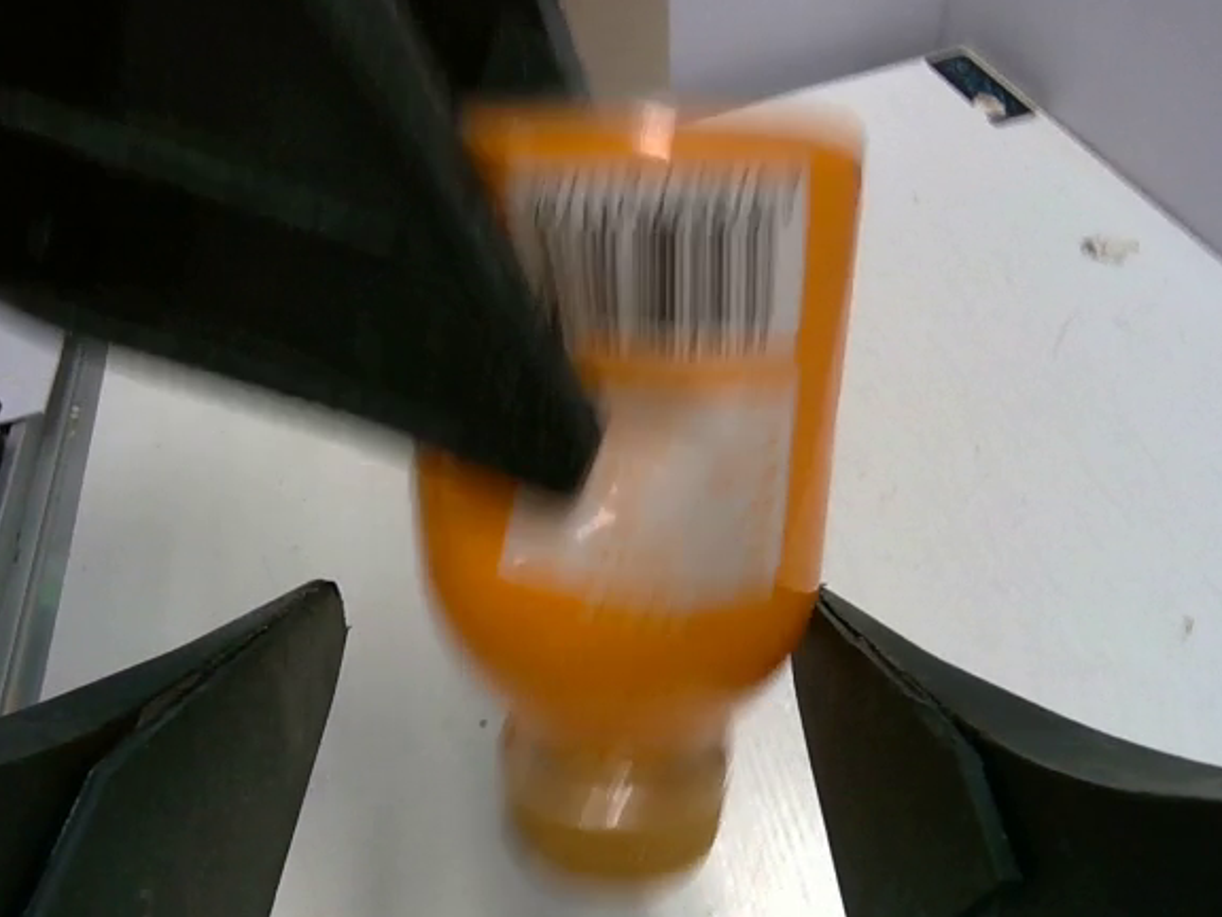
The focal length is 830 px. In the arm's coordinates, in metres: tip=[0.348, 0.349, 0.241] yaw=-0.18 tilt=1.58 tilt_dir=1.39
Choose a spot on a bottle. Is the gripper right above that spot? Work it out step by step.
Bottle: at (641, 499)
Where the gripper would land: (563, 604)
Offset right in the picture ≈ 0.017 m
Offset up in the picture ≈ -0.013 m (measured in the arm's xy plane; from this camera angle, the point appears above the landing spot)
Picture right, in the arm's axes = (cos(yaw), sin(yaw)) = (cos(-0.18), sin(-0.18)) = (0.984, -0.179)
Picture up, in the arm's axes = (-sin(yaw), cos(yaw)) = (0.179, 0.984)
Move = offset right * picture right + offset up * picture up = 0.017 * (0.984, -0.179) + (-0.013) * (0.179, 0.984) = (0.014, -0.016) m
Goal = tip + move = (0.348, 0.349) + (0.014, -0.016) = (0.362, 0.333) m
Length of the move = sqrt(0.014^2 + (-0.016)^2) = 0.021 m
Lined up (within 0.02 m)? 0.021 >= 0.02, so no
